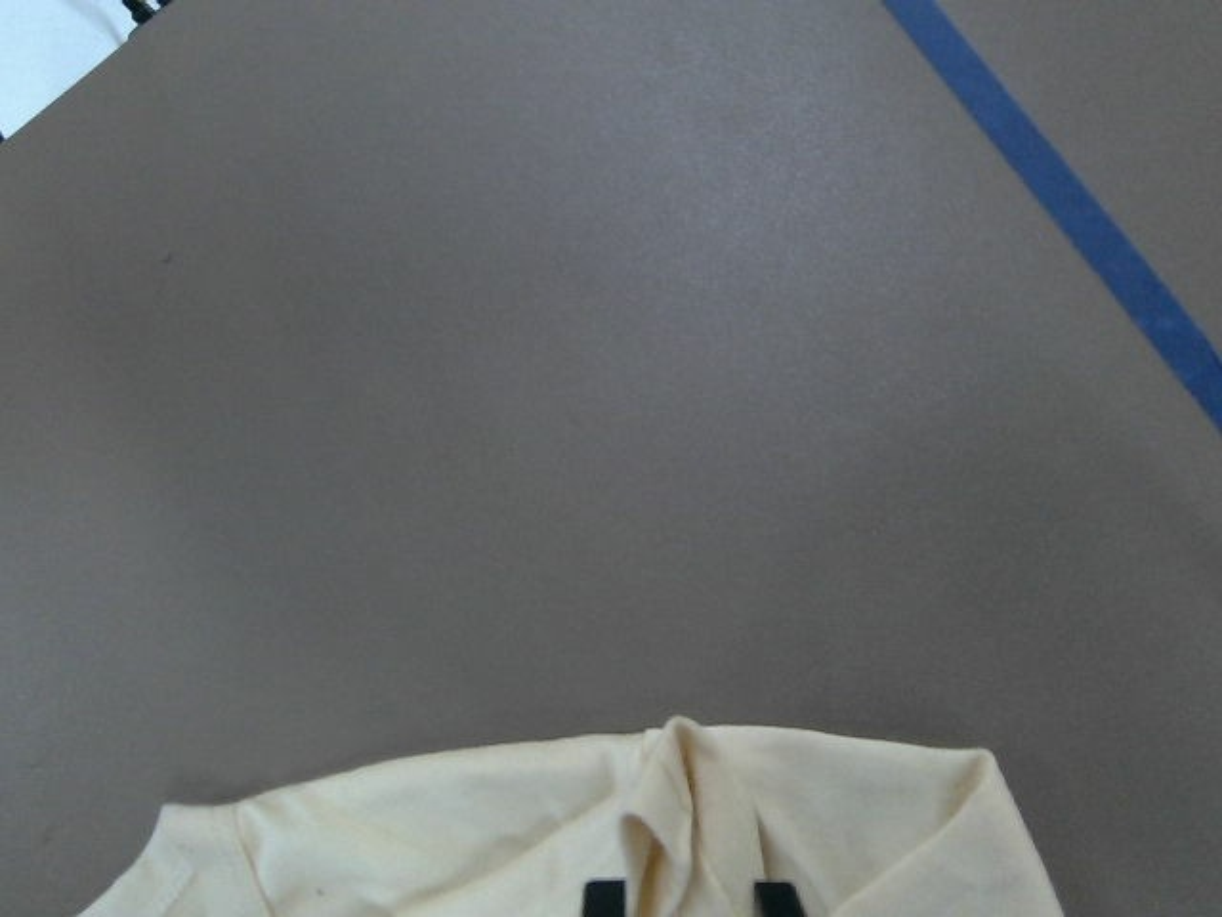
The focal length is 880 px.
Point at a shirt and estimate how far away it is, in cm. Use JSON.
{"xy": [684, 810], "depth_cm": 19.5}
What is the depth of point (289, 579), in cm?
24.8
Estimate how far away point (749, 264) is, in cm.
22.8
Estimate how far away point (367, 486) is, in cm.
24.6
